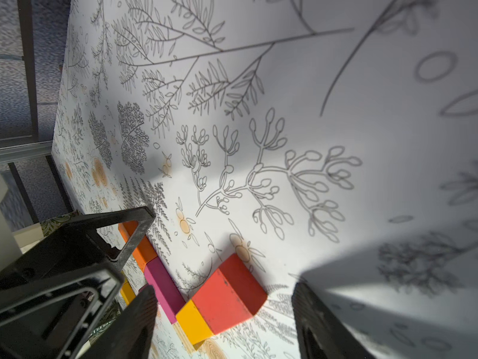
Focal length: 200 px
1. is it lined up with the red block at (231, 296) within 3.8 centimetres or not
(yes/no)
Yes
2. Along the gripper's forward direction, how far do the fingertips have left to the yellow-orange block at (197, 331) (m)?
0.030 metres more.
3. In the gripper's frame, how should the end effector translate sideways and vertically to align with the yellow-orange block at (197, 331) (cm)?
The gripper should go 2.1 centimetres left and 8.2 centimetres down.
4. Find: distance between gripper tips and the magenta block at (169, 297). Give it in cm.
About 12.7 centimetres straight-line.
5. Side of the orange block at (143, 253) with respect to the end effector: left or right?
It's left for the orange block at (143, 253).
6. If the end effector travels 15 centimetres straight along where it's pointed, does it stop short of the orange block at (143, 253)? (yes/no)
No
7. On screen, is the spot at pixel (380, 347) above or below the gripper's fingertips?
In the picture, the spot at pixel (380, 347) is below the gripper's fingertips.
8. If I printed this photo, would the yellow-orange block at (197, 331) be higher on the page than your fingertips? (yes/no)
No.
